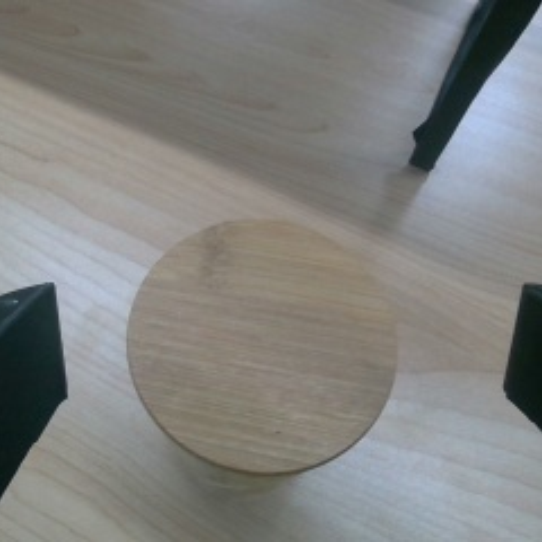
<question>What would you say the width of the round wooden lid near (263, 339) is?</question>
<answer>65 millimeters</answer>
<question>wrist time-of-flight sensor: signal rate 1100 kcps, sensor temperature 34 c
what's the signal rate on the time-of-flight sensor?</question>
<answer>the signal rate is 1100 kcps.</answer>
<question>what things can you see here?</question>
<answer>round wooden lid, wood-grain surface, black gripper parts</answer>
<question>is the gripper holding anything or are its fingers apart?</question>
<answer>fingers apart, not holding anything</answer>
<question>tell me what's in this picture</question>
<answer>a round wooden lid seen from above on a light wood-grain surface, with black gripper parts around the edges of the view.</answer>
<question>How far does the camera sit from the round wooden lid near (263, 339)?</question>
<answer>119 millimeters</answer>
